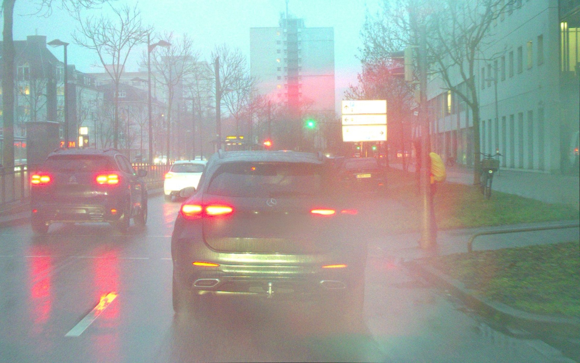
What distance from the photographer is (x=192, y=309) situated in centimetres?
895

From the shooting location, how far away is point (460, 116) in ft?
207

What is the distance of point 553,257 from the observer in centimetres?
1322

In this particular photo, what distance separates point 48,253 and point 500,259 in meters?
9.01

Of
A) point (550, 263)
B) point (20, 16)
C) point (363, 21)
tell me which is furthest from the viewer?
point (363, 21)

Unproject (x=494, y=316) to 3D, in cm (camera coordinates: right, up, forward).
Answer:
(201, -134, 1006)

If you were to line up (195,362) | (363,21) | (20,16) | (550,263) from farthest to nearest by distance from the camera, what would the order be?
(363,21), (20,16), (550,263), (195,362)

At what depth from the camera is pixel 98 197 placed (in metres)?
19.3

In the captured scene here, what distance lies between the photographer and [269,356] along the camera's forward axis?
8.86 meters

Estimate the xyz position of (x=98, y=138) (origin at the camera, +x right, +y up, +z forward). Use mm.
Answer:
(-3519, 718, 19197)

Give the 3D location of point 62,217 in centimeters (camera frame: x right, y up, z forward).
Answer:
(-417, -73, 1911)

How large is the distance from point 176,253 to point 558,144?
41.1 meters

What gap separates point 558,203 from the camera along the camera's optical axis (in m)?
22.2

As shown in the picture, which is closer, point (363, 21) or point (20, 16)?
point (20, 16)

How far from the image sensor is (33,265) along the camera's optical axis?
62.5 feet

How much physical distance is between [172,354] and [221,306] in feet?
1.94

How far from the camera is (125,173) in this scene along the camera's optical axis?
19.3m

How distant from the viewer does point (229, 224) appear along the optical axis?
9.03 metres

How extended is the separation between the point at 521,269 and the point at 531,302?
2.37 meters

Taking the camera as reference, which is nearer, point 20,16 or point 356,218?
point 356,218

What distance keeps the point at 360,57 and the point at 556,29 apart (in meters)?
17.3

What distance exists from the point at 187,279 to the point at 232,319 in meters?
0.53

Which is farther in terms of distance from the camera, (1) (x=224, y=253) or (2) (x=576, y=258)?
(2) (x=576, y=258)
